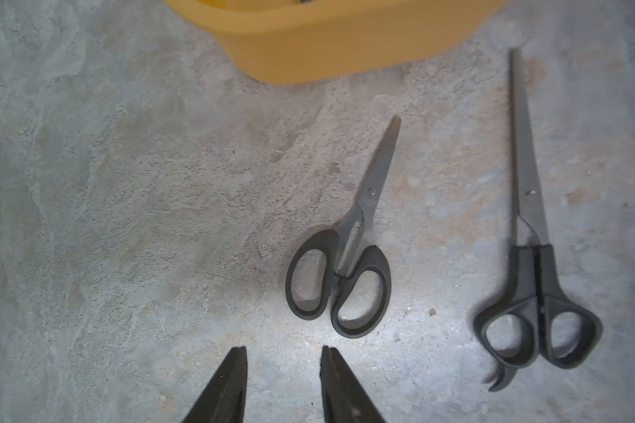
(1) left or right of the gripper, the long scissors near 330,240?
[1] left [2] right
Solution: [2] right
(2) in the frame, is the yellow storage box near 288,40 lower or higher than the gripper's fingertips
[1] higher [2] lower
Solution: [1] higher
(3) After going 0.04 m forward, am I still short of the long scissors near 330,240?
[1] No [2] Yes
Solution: [2] Yes
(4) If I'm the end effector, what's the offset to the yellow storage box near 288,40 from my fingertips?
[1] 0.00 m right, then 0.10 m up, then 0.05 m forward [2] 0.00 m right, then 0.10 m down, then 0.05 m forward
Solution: [1] 0.00 m right, then 0.10 m up, then 0.05 m forward
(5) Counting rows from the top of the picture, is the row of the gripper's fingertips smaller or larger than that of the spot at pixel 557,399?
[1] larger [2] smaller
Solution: [2] smaller
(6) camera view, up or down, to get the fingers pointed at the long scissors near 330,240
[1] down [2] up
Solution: [2] up
